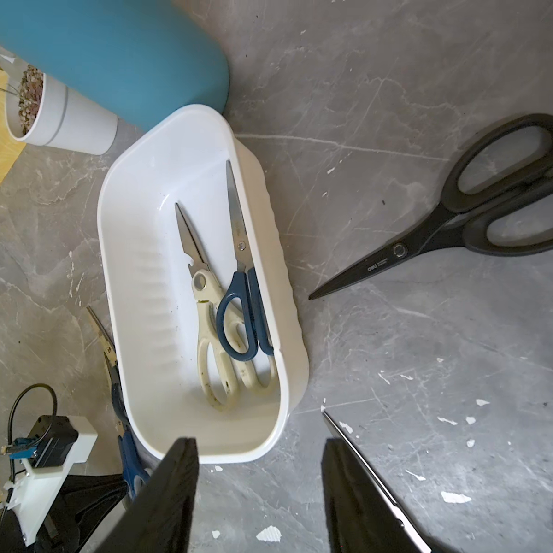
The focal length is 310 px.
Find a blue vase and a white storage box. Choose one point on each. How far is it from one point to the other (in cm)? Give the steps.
Blue vase: pixel (129, 50), depth ≈ 21.0 cm
White storage box: pixel (172, 167), depth ≈ 29.6 cm
Difference across the image ≈ 4.6 cm
Depth difference = 29.6 - 21.0 = 8.6 cm
Distance = √(difference across the image² + depth difference²) = √(4.6² + 8.6²) = 9.8 cm
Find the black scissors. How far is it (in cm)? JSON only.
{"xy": [525, 185], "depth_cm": 18.1}
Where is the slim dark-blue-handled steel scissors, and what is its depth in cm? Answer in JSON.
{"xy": [245, 286], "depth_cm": 25.9}
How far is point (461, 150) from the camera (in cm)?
20.1
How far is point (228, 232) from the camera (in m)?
0.29
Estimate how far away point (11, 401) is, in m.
0.53
